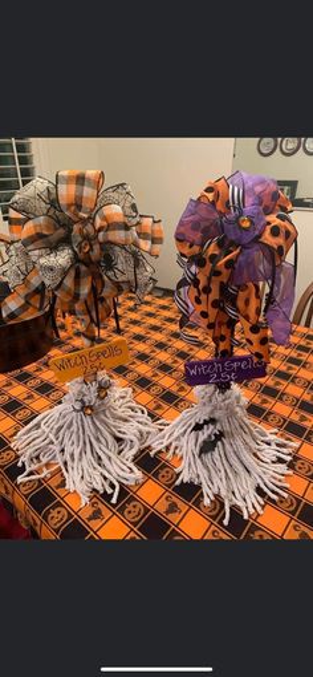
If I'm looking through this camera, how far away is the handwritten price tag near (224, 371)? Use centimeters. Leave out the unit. 82.1
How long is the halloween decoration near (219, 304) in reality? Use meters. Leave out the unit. 0.576
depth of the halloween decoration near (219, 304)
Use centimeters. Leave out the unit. 74.5
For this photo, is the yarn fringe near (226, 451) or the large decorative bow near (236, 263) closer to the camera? large decorative bow
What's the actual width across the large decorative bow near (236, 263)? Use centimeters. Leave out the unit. 18.2
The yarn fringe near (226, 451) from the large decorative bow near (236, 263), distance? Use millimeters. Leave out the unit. 370
